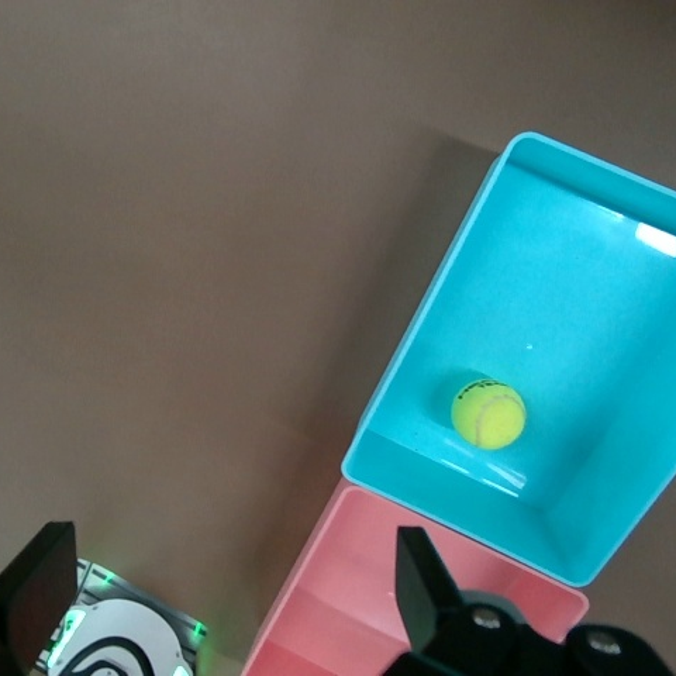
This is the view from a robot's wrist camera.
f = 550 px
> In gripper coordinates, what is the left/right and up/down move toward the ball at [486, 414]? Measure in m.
0.204 m to the right; 0.046 m down
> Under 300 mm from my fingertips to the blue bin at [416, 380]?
No
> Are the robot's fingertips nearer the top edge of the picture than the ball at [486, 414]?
No
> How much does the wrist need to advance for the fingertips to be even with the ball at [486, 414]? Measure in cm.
Approx. 32.4 cm
